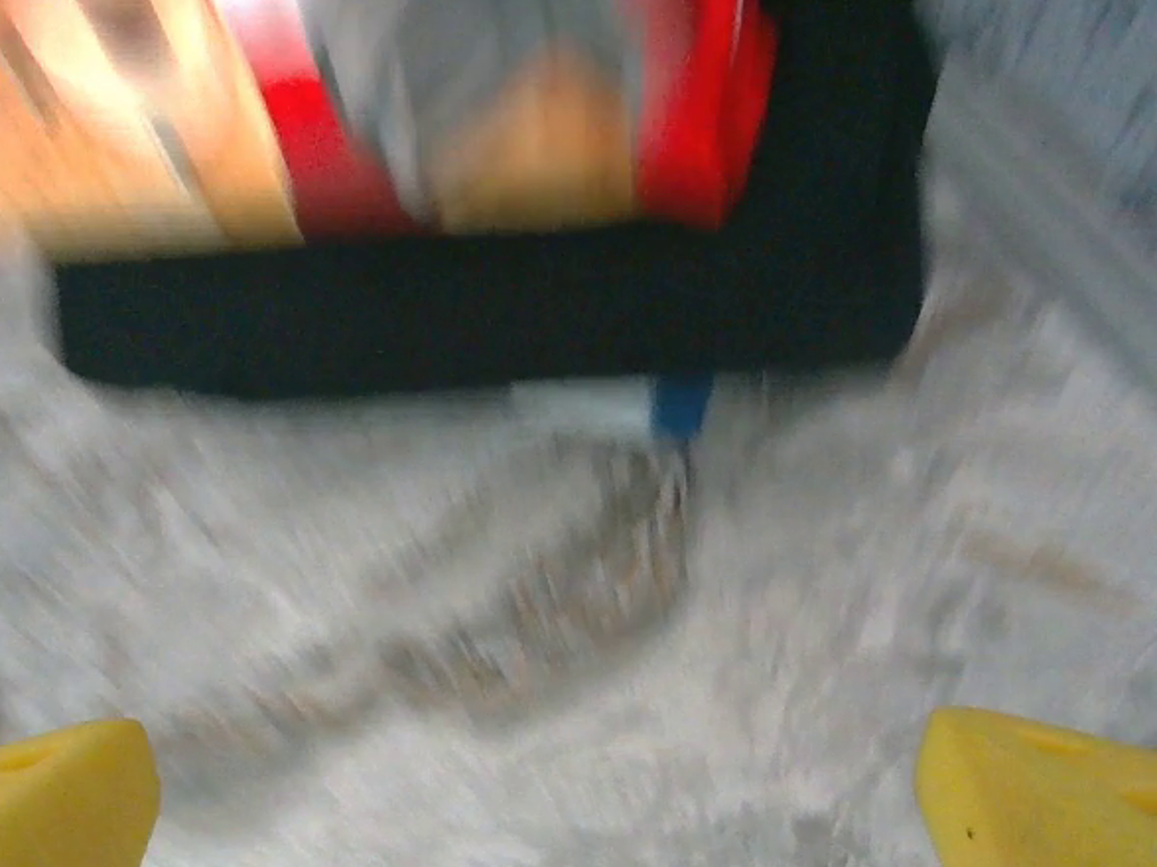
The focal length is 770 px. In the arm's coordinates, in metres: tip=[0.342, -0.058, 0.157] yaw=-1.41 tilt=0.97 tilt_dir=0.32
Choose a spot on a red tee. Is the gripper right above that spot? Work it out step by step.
Red tee: pixel (684, 107)
Going straight down, the gripper lands at: (650, 826)
Error right in the picture ≈ 0.031 m
Error up in the picture ≈ 0.118 m
Picture right, in the arm's axes = (cos(yaw), sin(yaw)) = (cos(-1.41), sin(-1.41)) = (0.160, -0.987)
Picture up, in the arm's axes = (-sin(yaw), cos(yaw)) = (0.987, 0.160)
Move = error right × picture right + error up × picture up = 0.031 × (0.160, -0.987) + 0.118 × (0.987, 0.160) = (0.121, -0.012) m
Goal = tip + move = (0.342, -0.058) + (0.121, -0.012) = (0.463, -0.070) m
Distance to move = √(0.121² + (-0.012)²) = 0.122 m
Lined up (within 0.02 m)? 0.122 ≥ 0.02, so no
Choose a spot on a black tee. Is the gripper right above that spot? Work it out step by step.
Black tee: pixel (487, 314)
Going straight down, the gripper lands at: (650, 826)
Error right in the picture ≈ -0.021 m
Error up in the picture ≈ 0.112 m
Picture right, in the arm's axes = (cos(yaw), sin(yaw)) = (cos(-1.41), sin(-1.41)) = (0.160, -0.987)
Picture up, in the arm's axes = (-sin(yaw), cos(yaw)) = (0.987, 0.160)
Move = error right × picture right + error up × picture up = -0.021 × (0.160, -0.987) + 0.112 × (0.987, 0.160) = (0.107, 0.039) m
Goal = tip + move = (0.342, -0.058) + (0.107, 0.039) = (0.449, -0.019) m
Distance to move = √(0.107² + 0.039²) = 0.114 m
Lined up (within 0.02 m)? 0.114 ≥ 0.02, so no
